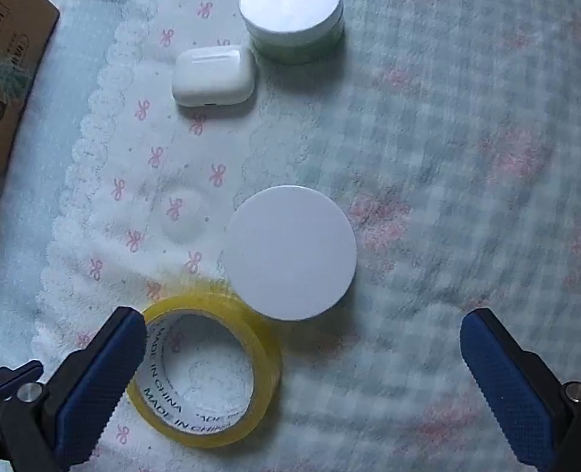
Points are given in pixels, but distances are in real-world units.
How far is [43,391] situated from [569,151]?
316 millimetres

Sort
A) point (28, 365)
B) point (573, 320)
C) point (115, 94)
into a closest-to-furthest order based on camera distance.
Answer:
point (28, 365) < point (573, 320) < point (115, 94)

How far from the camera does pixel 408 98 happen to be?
0.747 ft

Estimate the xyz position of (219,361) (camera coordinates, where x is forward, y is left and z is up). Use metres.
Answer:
(0.238, 0.048, -0.085)

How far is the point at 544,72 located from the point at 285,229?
0.762 ft

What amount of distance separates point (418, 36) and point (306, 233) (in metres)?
0.17

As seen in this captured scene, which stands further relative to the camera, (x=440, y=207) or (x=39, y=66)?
(x=39, y=66)

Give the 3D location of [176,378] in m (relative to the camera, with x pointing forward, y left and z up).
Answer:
(0.240, 0.080, -0.101)

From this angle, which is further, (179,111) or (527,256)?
(179,111)

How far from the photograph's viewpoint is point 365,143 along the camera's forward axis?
9.10 inches

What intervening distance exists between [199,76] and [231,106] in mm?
30

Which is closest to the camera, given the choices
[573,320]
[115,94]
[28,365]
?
[28,365]

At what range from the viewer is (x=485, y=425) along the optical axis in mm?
213

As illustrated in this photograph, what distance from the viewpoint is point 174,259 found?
0.24m

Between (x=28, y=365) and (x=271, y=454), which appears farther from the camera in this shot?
(x=271, y=454)

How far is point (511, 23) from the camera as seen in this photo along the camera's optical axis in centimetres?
21.8

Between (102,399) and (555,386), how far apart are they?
0.375 ft

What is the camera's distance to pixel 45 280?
25.1 centimetres

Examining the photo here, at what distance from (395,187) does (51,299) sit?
271mm

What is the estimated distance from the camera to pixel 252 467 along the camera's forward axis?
225 millimetres

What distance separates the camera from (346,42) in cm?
23.4

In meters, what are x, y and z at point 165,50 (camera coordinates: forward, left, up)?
(0.247, 0.097, 0.139)

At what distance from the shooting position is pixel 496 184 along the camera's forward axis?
21.9 cm
